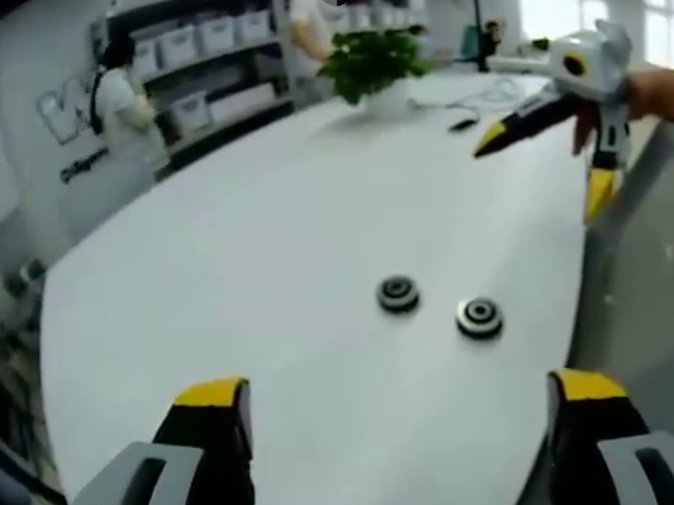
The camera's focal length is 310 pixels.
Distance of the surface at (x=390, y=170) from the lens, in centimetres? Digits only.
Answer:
58.7
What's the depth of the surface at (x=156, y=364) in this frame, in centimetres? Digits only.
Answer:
32.1
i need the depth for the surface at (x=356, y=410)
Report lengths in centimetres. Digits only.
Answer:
23.4
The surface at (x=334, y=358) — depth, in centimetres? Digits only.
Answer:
28.3
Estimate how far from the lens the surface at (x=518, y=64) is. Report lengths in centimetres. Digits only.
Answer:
226.4
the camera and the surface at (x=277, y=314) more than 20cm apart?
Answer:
Yep.
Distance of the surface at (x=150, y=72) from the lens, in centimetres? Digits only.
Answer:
156.5
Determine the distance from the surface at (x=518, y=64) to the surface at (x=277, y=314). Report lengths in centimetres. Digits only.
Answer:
326.3
